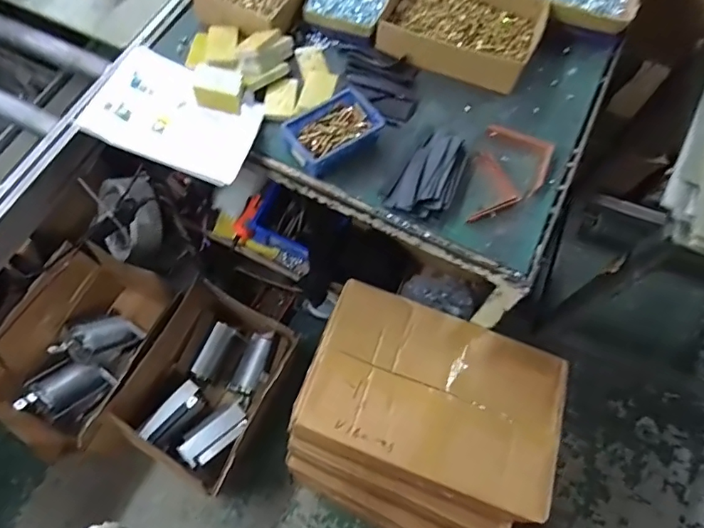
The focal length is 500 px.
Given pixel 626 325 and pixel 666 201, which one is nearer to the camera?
pixel 666 201

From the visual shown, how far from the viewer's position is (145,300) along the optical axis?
1463 millimetres

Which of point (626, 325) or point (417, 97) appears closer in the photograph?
point (417, 97)

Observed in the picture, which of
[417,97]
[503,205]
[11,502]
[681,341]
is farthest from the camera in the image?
[681,341]

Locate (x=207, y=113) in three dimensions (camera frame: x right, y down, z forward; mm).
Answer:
(-248, -257, 838)

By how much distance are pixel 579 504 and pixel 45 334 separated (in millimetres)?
1439

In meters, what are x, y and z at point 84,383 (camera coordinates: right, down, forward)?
(-0.700, 0.314, 1.257)

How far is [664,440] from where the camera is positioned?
4.684 ft

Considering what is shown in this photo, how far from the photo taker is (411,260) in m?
1.216

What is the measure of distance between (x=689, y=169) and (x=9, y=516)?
5.356ft

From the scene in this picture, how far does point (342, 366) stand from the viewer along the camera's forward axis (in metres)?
0.860

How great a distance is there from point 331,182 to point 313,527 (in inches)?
37.17

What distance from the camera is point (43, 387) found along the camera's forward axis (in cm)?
122.7

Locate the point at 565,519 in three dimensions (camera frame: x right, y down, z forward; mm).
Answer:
(548, 660, 1343)

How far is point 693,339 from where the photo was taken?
5.164ft

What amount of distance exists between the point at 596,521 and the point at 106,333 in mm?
1362

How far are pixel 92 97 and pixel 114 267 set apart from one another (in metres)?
0.644

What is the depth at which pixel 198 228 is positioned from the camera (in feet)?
4.060

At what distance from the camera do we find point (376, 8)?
3.000 ft

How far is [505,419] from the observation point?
2.793 feet

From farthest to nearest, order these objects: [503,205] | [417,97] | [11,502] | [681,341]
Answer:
[681,341], [11,502], [417,97], [503,205]

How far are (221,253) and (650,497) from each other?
4.331ft

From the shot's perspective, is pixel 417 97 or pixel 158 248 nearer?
pixel 417 97
